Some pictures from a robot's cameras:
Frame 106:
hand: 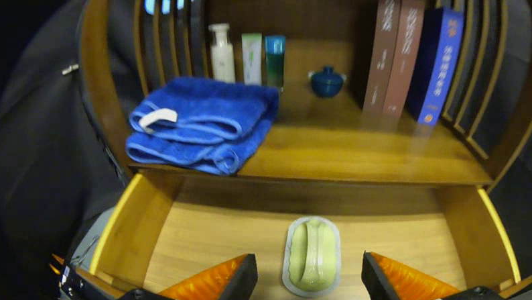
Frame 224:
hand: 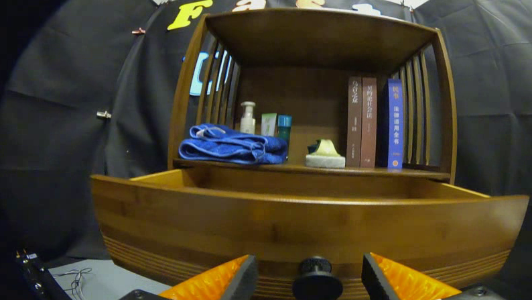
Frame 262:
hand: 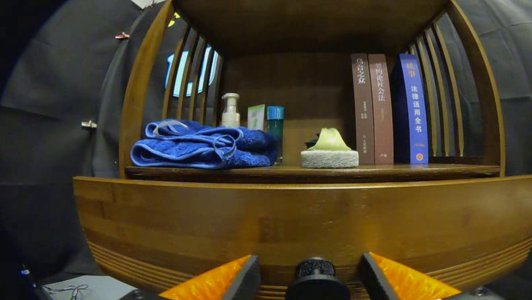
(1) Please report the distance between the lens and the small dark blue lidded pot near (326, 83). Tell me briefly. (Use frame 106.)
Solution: About 15.3 inches from the camera.
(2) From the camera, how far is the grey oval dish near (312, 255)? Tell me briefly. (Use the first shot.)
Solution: It's 9.0 inches away.
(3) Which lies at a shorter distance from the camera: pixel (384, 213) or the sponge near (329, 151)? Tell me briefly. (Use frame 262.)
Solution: I'd say pixel (384, 213).
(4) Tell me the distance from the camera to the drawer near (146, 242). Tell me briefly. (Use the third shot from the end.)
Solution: That's 10.5 inches.
